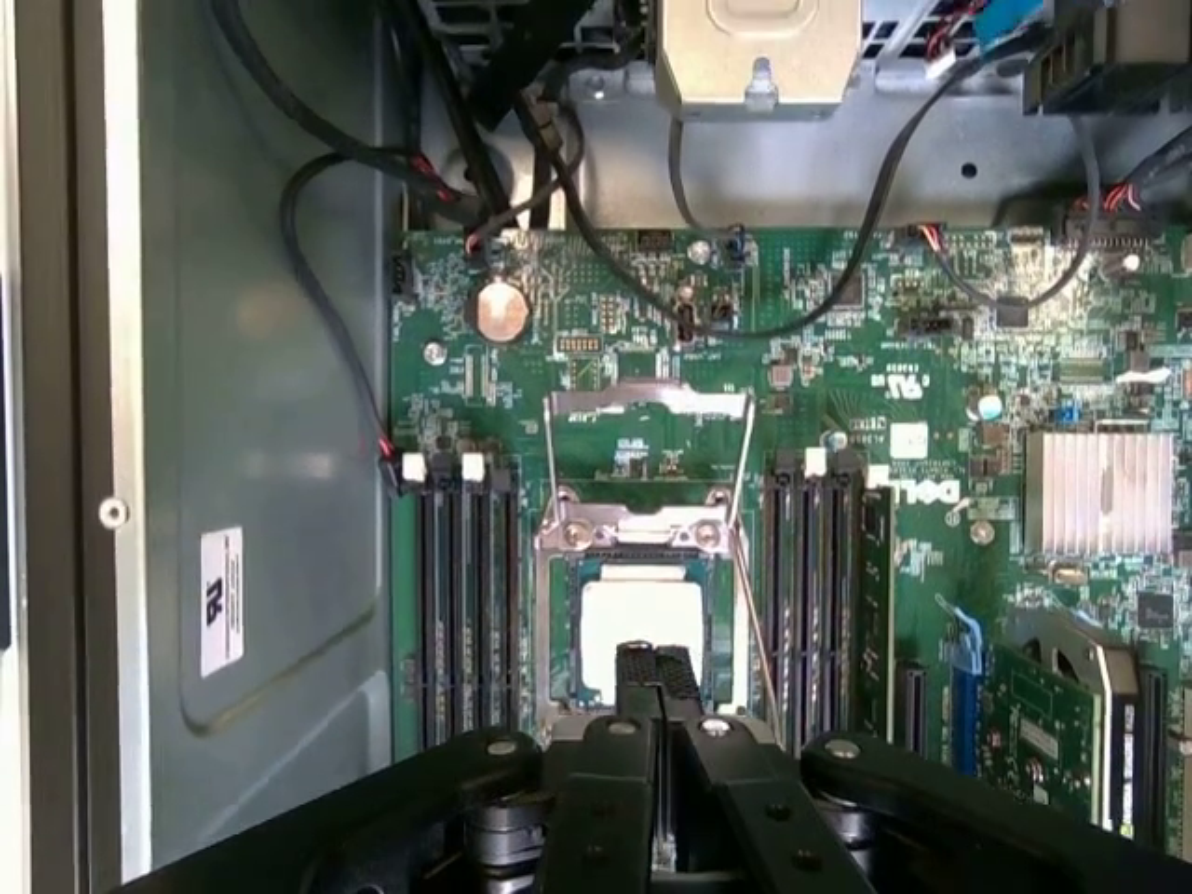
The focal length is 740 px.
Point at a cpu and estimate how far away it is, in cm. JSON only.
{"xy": [621, 623], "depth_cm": 25.6}
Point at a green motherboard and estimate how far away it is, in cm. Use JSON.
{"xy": [818, 354], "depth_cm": 25.9}
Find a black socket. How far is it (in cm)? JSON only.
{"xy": [643, 555], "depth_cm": 25.8}
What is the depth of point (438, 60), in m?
0.257
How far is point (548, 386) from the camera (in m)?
0.263
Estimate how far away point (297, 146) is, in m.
0.189
